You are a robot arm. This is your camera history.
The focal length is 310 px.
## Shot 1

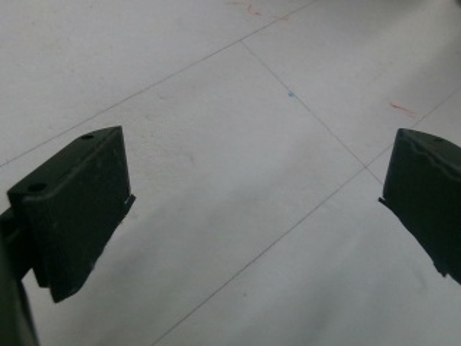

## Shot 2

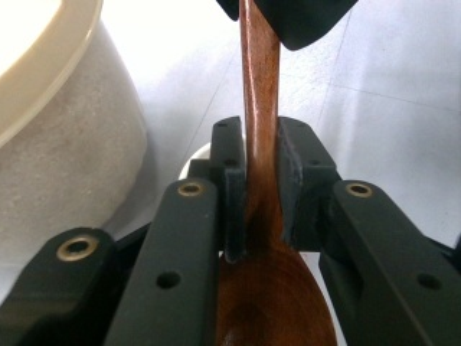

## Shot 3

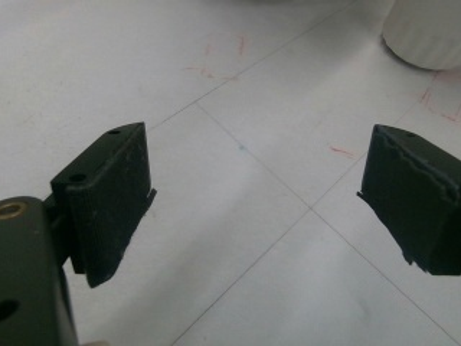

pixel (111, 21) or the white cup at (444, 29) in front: The white cup at (444, 29)
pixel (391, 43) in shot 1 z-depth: 176 mm
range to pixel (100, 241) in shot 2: 65 mm
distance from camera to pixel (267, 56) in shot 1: 165 mm
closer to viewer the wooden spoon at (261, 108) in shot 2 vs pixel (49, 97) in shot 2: The wooden spoon at (261, 108) in shot 2
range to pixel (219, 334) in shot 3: 130 mm
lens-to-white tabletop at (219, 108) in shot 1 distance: 150 mm
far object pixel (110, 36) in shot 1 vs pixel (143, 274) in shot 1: Pixel (110, 36) in shot 1
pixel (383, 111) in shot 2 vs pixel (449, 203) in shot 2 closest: Pixel (449, 203) in shot 2
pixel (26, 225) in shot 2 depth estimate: 156 mm
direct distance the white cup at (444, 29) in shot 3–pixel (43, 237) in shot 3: 229 mm
